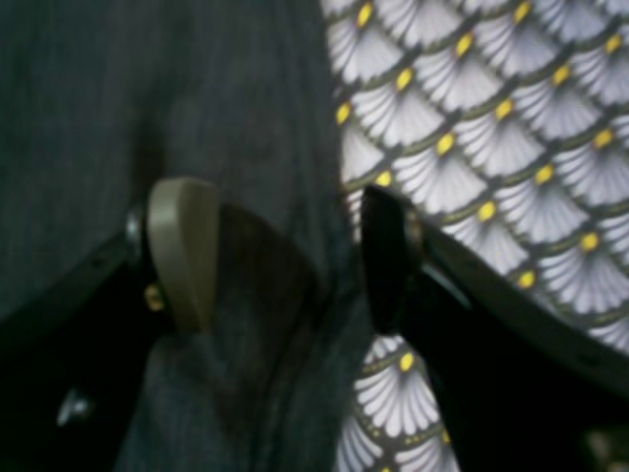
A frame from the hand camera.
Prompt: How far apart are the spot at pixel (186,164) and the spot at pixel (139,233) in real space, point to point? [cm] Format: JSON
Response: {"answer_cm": 4.8}

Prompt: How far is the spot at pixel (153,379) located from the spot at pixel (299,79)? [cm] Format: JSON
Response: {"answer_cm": 11.2}

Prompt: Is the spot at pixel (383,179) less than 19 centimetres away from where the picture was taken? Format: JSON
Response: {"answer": true}

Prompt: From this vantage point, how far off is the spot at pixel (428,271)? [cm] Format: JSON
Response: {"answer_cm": 7.8}

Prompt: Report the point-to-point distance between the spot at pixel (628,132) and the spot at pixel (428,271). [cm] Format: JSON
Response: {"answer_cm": 12.0}

